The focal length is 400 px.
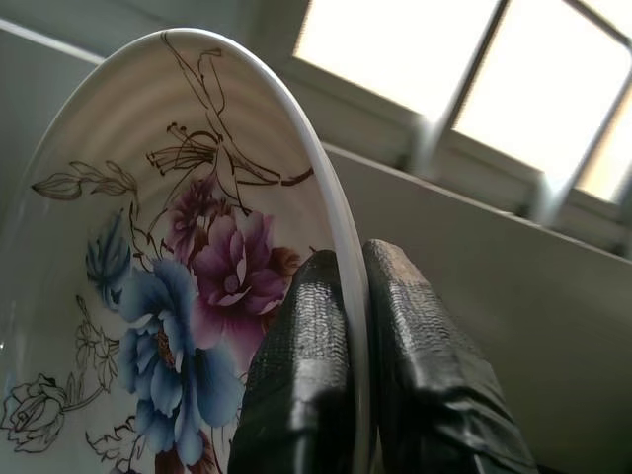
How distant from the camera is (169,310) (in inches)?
5.89

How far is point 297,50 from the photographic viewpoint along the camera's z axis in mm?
331

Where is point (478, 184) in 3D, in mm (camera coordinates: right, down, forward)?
(175, -52, 428)

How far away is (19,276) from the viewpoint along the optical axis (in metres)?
0.18

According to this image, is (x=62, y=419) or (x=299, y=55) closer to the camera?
(x=62, y=419)

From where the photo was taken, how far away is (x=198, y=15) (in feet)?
0.95

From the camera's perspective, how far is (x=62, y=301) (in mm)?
178

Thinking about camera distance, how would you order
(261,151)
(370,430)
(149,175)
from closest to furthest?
(370,430), (261,151), (149,175)

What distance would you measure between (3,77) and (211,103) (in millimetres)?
115

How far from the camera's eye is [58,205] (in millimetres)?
175

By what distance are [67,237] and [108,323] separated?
4.5 centimetres

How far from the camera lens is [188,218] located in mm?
151

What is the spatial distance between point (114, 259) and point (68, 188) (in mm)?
37

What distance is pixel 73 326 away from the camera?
17.4 cm

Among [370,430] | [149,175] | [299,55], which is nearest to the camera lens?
[370,430]

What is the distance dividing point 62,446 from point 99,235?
0.09m

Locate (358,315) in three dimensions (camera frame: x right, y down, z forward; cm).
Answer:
(0.8, 1.5, 7.0)

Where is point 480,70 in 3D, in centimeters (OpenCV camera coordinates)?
(16.6, -16.4, 40.1)

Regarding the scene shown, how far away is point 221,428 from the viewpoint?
0.12 metres

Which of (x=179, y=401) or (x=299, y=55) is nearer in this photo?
(x=179, y=401)

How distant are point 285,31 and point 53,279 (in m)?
0.24

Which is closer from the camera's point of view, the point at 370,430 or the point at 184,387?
the point at 370,430
